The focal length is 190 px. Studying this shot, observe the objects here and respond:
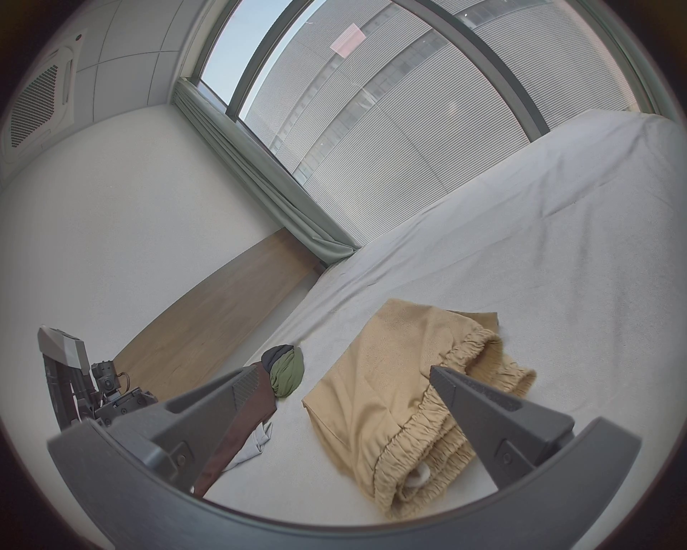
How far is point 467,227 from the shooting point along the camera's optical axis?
414 mm

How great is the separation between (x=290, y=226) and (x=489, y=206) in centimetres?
116.4

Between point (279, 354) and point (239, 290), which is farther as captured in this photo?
point (239, 290)

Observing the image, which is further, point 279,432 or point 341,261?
point 341,261

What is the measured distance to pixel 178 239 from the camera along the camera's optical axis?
0.867m

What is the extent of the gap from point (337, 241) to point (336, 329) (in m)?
0.879

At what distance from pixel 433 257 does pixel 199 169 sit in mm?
1698

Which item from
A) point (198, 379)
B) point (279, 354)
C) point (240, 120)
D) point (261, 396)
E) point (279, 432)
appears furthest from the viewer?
point (240, 120)

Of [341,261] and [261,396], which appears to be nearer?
[261,396]

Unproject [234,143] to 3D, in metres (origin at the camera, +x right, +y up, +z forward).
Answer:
(-0.796, 0.981, 1.070)

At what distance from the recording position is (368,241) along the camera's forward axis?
1.326 m

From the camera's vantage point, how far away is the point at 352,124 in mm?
942

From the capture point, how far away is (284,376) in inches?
15.91

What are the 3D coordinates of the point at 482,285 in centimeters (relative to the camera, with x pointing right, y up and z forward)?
(21.6, -1.5, 24.3)

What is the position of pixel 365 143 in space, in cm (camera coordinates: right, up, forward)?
(13.9, 80.6, 98.4)

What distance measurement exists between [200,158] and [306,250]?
1.211 meters

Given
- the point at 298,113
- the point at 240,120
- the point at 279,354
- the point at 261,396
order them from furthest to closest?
the point at 240,120, the point at 298,113, the point at 279,354, the point at 261,396

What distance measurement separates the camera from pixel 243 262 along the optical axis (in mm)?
1061

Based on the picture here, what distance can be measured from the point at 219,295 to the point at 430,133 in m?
1.463

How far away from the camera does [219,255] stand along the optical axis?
1015 mm

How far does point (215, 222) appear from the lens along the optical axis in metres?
1.070

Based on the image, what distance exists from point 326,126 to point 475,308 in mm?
1320

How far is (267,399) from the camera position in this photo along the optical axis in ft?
1.266
